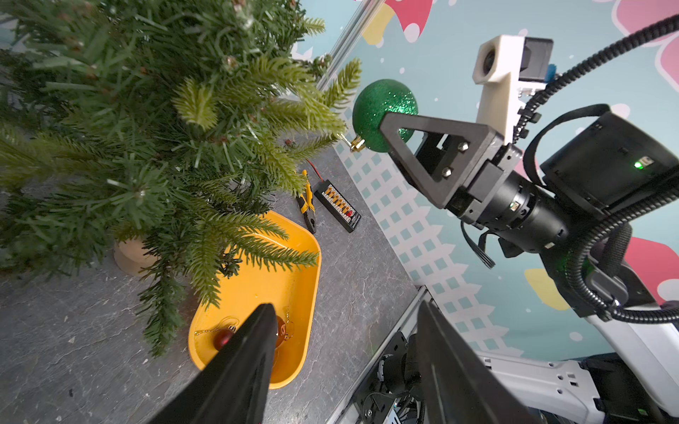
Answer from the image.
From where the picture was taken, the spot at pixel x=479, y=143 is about 17.4 centimetres away.
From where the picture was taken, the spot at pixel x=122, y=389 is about 27.5 centimetres away.
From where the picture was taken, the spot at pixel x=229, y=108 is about 14.3 centimetres away.
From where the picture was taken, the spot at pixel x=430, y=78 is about 63.8 centimetres away.
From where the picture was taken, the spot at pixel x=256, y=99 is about 13.9 centimetres away.
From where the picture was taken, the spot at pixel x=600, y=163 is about 18.7 centimetres away.
